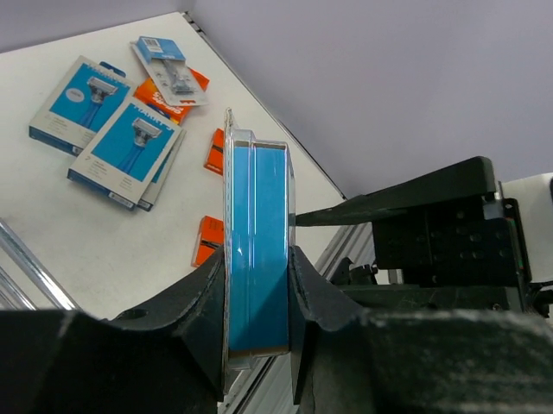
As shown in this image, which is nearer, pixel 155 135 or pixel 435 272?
pixel 435 272

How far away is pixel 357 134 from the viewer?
893mm

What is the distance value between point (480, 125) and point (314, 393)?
827 millimetres

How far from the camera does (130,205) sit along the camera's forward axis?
55.2cm

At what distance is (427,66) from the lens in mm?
721

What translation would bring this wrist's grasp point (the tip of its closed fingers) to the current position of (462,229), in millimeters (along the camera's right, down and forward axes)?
(118, -6, 54)

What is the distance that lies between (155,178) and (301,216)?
461 millimetres

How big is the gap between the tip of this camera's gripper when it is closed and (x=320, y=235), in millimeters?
698

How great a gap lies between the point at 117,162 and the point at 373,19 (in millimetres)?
600

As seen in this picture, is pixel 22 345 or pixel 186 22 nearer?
pixel 22 345

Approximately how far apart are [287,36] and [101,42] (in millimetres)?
425

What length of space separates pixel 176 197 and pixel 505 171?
72.0cm

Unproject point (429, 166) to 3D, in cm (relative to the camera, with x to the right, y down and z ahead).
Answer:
(38.8, -11.2, 84.4)

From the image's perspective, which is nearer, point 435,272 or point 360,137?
point 435,272

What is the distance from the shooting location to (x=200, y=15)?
92.7 cm

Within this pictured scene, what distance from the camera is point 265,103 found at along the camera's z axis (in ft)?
3.220

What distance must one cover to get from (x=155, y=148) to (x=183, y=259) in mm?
206

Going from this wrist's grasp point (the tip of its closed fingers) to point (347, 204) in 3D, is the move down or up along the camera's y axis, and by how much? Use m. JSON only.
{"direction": "up", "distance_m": 0.021}

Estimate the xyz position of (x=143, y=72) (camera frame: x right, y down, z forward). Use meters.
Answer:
(-0.287, -0.303, 0.736)

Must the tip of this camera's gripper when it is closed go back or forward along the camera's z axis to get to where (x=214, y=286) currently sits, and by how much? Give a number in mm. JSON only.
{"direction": "back", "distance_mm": 54}

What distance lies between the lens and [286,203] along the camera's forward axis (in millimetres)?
128

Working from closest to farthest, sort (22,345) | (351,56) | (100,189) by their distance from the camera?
(22,345), (100,189), (351,56)

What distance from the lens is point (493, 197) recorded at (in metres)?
0.196

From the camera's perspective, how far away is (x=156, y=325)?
0.205 ft

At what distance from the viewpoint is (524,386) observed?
0.029 meters

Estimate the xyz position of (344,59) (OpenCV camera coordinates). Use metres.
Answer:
(0.165, -0.360, 0.800)

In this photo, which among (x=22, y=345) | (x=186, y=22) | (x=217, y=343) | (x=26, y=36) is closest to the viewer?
(x=22, y=345)
